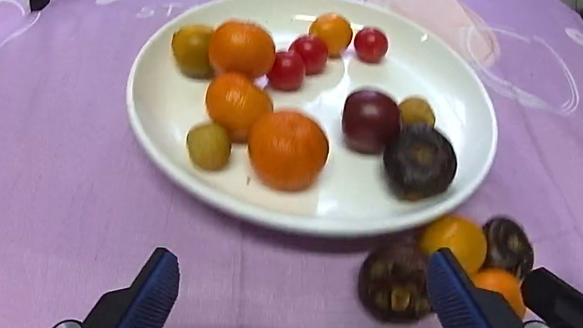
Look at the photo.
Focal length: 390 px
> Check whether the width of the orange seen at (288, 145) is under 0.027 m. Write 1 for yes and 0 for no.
0
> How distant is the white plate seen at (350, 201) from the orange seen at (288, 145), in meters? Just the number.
0.052
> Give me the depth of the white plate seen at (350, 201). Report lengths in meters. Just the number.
0.221
